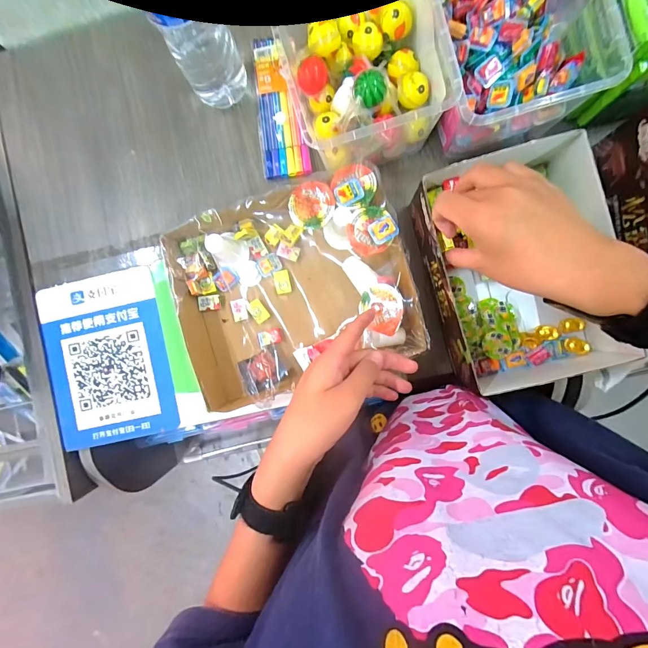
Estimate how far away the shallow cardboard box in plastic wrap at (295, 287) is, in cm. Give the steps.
Opposite edges: (180, 321), (406, 253)
Physical size: about 25.5 cm
Apparent size = sqrt((406 - 180)^2 + (321 - 253)^2) = 236 px
Focal length: about 350 px
Depth = focal length * physical size / apparent size = 350 * 25.5 / 236 = 37.8 cm
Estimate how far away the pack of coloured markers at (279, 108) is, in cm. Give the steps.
Opposite edges: (270, 38), (288, 178)
Physical size: about 16.3 cm
Apparent size = sqrt((288 - 270)^2 + (178 - 38)^2) = 141 px
Depth = focal length * physical size / apparent size = 350 * 16.3 / 141 = 40.5 cm
